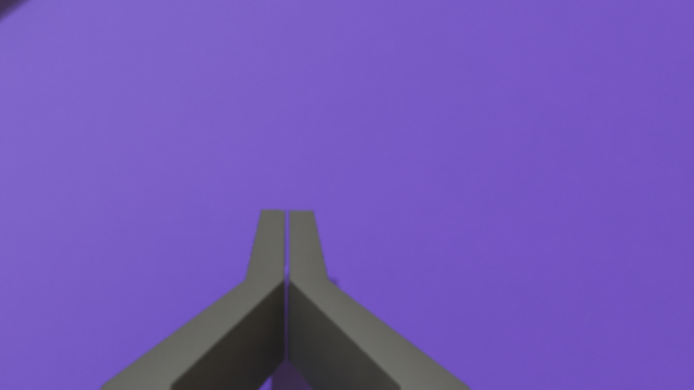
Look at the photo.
The spot at pixel (x=142, y=49) lies to the gripper's left.
Horizontally, the spot at pixel (x=614, y=266) is offset from the gripper to the right.
Along the tool axis, the spot at pixel (x=159, y=0) sits beyond the tool tip by 47mm.
